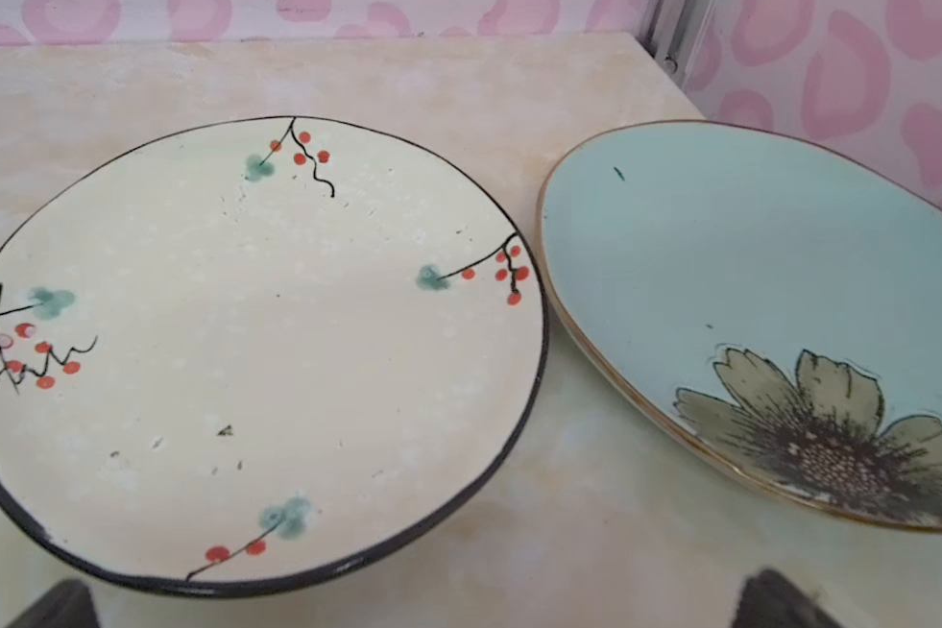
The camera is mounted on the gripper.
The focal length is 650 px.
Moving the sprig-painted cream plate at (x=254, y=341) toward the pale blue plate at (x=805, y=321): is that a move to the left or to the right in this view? right
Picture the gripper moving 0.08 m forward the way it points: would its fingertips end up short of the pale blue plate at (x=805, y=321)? yep
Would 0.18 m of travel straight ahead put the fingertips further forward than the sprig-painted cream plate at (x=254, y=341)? yep
